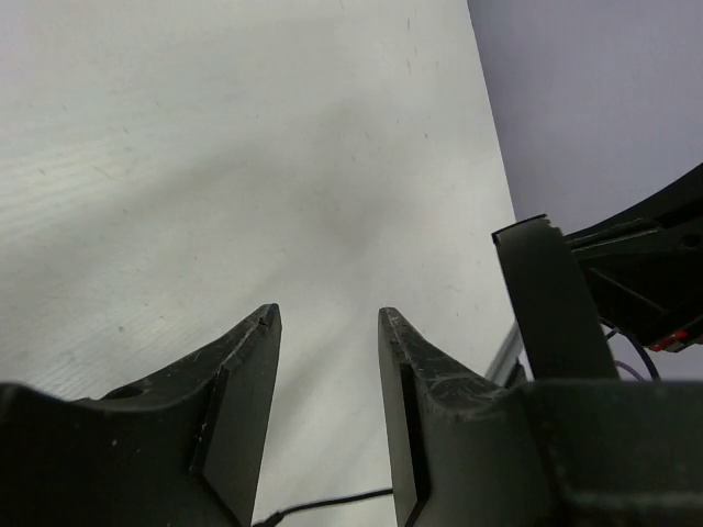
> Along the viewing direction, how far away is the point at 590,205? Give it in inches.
About 25 inches.
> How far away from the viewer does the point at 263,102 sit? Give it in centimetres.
Somewhere near 28 centimetres.
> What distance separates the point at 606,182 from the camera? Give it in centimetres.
60 centimetres from the camera.
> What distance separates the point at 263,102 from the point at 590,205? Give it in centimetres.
54 centimetres
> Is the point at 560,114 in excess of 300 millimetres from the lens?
Yes
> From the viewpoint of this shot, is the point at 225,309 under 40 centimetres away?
Yes
